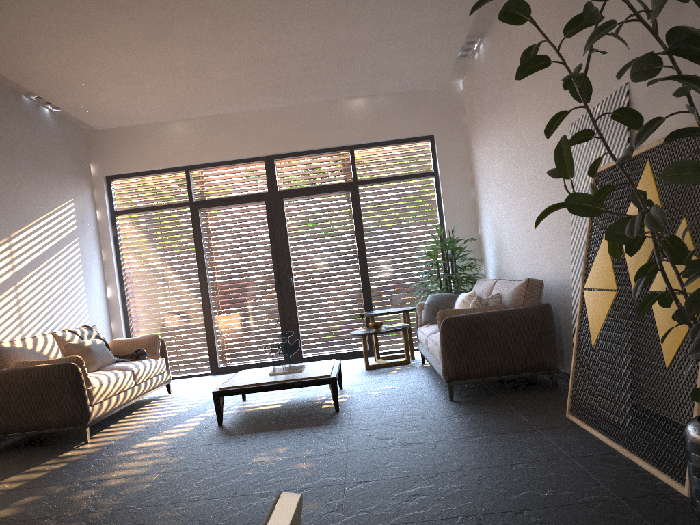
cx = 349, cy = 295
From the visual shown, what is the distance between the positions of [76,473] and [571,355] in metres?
3.89

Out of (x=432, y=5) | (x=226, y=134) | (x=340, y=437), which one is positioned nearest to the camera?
(x=340, y=437)

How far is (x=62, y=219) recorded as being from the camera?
7.27 metres

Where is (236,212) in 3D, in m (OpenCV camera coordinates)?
(-1.57, -1.15, 8.41)

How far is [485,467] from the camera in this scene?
3.21m

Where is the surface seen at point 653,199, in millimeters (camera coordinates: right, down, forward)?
(1562, -497, 3118)

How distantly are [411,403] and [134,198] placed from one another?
17.7ft

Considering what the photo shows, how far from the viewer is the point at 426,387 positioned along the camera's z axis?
5606 millimetres

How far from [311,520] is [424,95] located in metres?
6.65

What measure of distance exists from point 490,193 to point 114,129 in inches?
200

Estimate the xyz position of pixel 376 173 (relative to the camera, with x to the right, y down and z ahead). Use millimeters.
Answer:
(364, -1683, 8364)

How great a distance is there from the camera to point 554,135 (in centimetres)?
484

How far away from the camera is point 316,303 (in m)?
8.42

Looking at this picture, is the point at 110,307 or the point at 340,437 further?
the point at 110,307

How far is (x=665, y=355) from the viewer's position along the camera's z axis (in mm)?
2840

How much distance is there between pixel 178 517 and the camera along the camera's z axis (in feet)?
9.90

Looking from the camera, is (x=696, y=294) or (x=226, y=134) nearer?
(x=696, y=294)

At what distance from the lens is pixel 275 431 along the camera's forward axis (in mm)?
4601

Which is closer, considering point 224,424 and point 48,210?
point 224,424

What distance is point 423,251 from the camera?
8385 millimetres

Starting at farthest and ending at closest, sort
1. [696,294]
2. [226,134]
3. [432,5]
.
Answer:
[226,134] > [432,5] > [696,294]

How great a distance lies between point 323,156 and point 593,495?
6509mm

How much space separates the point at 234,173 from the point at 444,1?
401 centimetres
